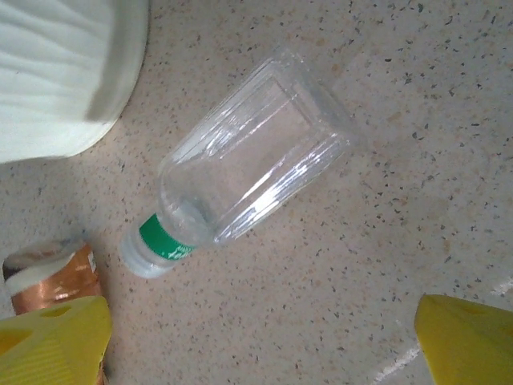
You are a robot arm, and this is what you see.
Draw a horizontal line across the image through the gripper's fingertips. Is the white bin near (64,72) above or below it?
above
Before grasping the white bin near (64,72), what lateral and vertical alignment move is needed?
4.3 inches to the left; 2.2 inches up
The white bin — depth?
6.8 inches
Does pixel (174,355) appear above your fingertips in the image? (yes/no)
no
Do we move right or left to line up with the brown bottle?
left
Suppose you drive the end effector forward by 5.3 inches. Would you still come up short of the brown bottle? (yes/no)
no
